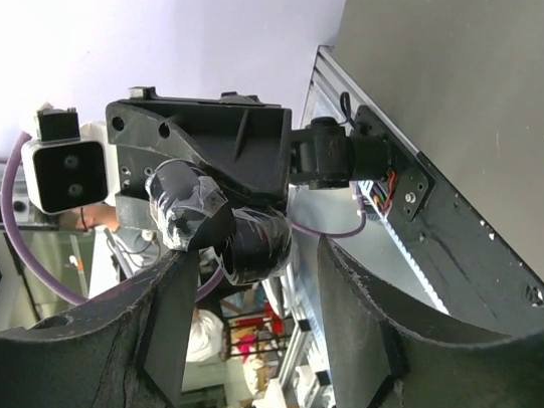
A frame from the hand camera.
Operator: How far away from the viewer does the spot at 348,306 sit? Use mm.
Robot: Approximately 93 mm.
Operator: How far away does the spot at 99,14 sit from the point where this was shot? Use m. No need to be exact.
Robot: About 0.61 m from the camera.
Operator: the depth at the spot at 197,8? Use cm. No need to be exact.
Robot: Depth: 64 cm.
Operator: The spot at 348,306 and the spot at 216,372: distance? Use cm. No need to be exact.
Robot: It's about 452 cm.
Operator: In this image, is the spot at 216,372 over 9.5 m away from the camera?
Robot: no
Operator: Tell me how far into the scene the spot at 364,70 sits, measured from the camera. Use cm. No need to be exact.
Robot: Around 60 cm.
